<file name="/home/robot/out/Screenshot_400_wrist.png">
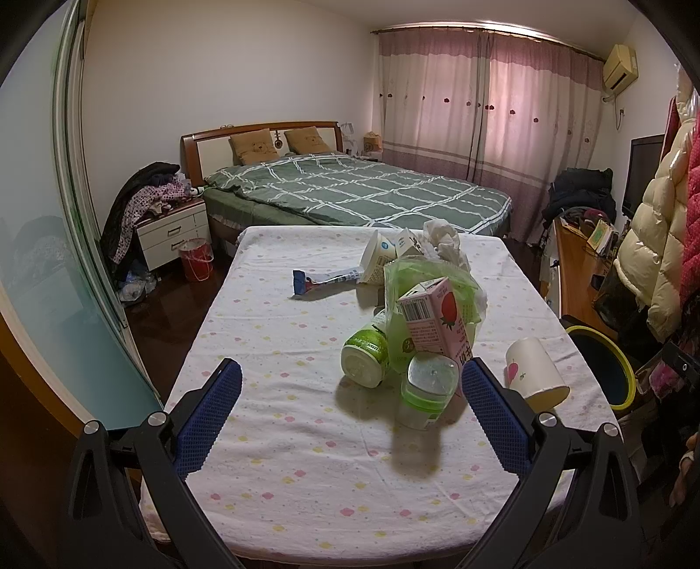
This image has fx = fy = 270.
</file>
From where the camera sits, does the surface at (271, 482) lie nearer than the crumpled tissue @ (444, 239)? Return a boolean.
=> true
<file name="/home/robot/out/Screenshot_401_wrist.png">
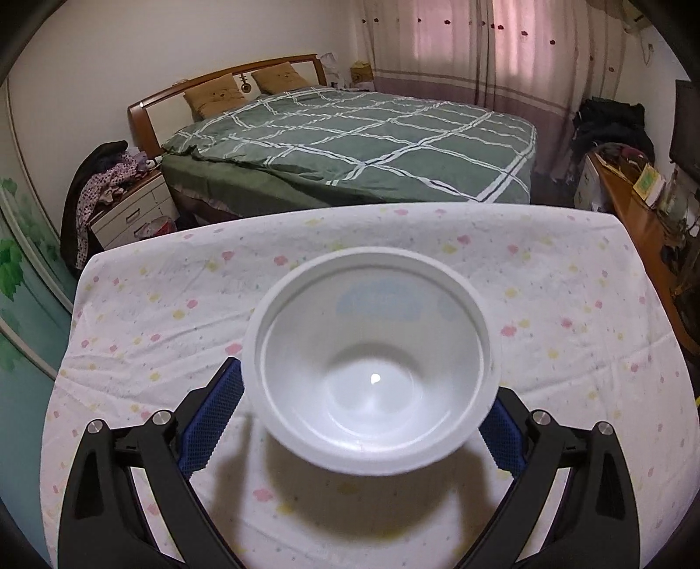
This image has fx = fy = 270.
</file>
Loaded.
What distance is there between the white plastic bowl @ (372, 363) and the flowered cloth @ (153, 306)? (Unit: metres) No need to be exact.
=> Roughly 0.18 m.
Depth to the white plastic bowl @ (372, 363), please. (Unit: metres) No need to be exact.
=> The depth is 0.11 m.
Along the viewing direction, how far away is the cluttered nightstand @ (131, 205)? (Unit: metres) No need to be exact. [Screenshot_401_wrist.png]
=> Approximately 1.20 m.
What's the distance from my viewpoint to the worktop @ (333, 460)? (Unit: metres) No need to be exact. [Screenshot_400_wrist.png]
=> The depth is 0.22 m.
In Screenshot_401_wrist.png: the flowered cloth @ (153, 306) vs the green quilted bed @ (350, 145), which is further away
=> Farther: the green quilted bed
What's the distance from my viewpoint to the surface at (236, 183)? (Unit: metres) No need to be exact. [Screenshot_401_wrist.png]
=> Depth: 0.90 m.
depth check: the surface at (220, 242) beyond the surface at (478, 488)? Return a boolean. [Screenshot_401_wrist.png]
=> true
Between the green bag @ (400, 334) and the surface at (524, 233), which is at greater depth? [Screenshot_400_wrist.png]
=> I'd go with the surface at (524, 233).
